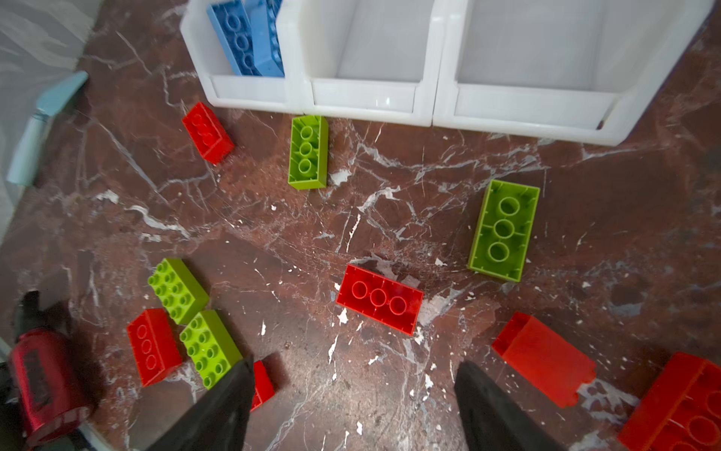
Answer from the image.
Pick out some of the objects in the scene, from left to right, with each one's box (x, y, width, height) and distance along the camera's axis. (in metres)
1. red toy brick: [127, 308, 55, 79]; 0.259 m
2. green toy brick: [148, 259, 61, 65]; 0.261 m
3. green toy brick: [180, 310, 62, 79]; 0.235 m
4. white plastic bin: [181, 0, 121, 114]; 0.266 m
5. red toy brick: [182, 102, 52, 63]; 0.283 m
6. blue toy brick: [207, 0, 54, 76]; 0.253 m
7. blue toy brick: [250, 0, 34, 77]; 0.241 m
8. white plastic bin: [276, 0, 172, 126]; 0.257 m
9. green toy brick: [288, 116, 40, 74]; 0.249 m
10. red toy brick: [336, 265, 88, 70]; 0.196 m
11. white plastic bin: [433, 0, 280, 145]; 0.199 m
12. green toy brick: [468, 180, 72, 102]; 0.182 m
13. red toy brick: [492, 312, 104, 96]; 0.152 m

